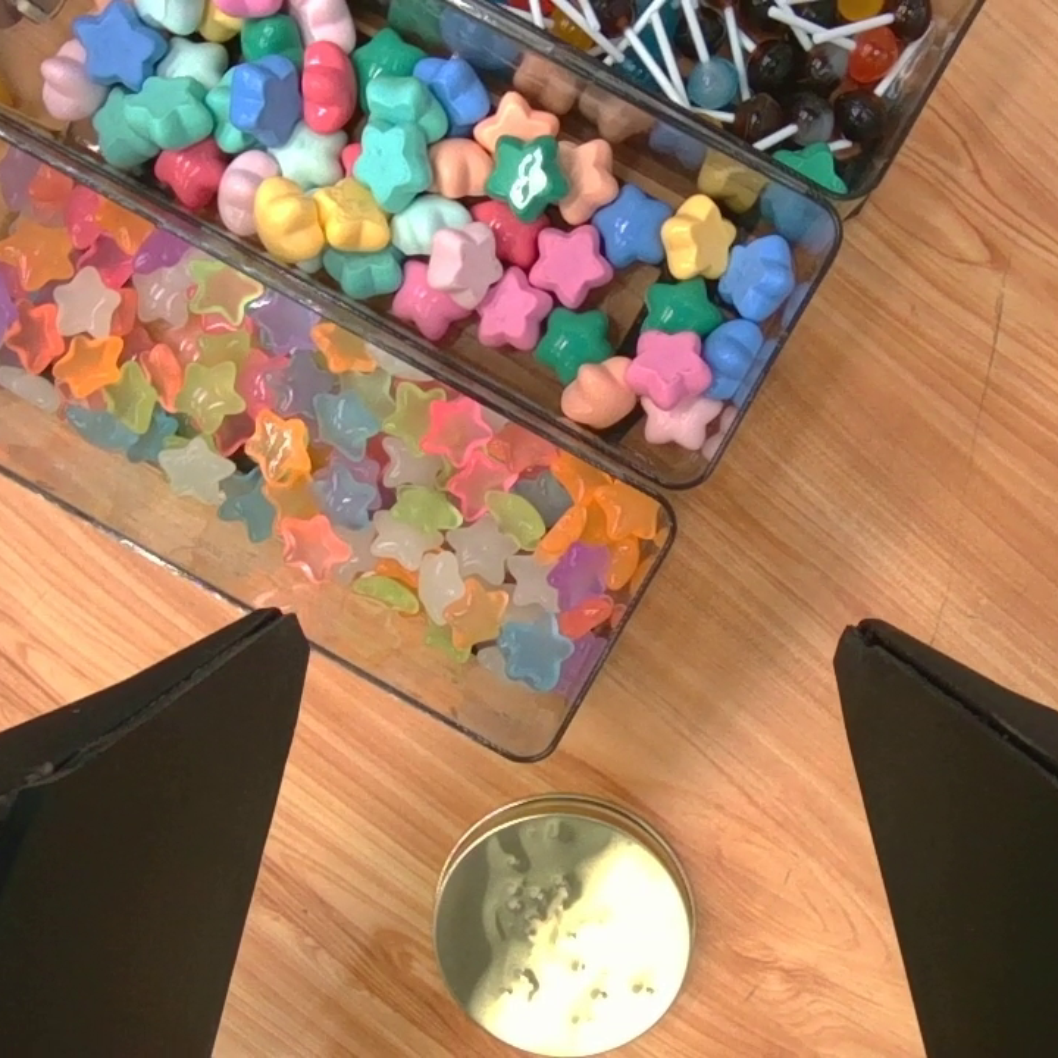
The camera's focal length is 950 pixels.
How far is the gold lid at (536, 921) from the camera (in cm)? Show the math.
True size ~ 8.2 cm
Endpoints: (435, 908), (693, 943)
Size in pixels = sqrt((693 - 435)**2 + (943 - 908)**2) = 260 px
Distance from the camera = focal length * true size / size in pixels = 950 * 8.2 / 260 = 30.0 cm
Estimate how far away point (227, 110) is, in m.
0.270
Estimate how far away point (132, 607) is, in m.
0.310
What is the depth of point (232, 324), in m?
0.284
